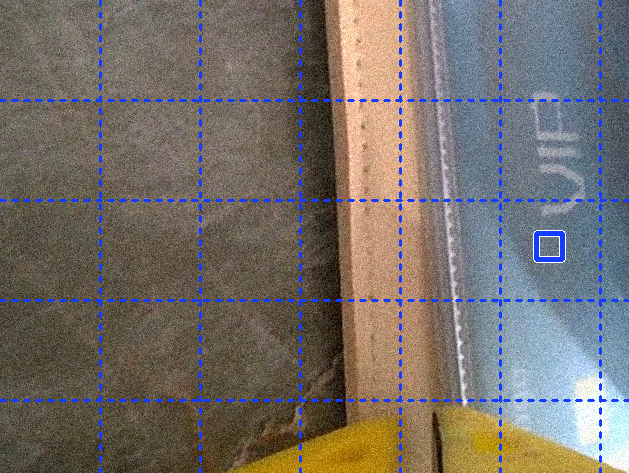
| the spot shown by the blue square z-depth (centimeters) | 11.0 |
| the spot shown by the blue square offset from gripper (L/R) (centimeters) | 2.1 to the right |
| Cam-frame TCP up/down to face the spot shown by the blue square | up |
